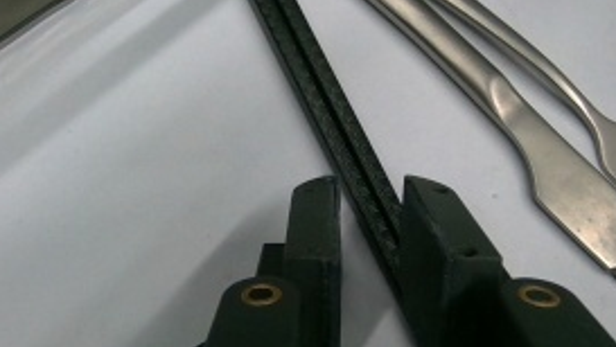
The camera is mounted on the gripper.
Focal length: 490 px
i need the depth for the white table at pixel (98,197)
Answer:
12.2 cm
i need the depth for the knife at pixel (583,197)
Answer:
13.0 cm
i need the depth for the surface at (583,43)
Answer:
16.0 cm
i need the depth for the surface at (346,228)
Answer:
12.3 cm
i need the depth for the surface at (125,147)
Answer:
12.8 cm
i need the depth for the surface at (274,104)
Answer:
13.8 cm
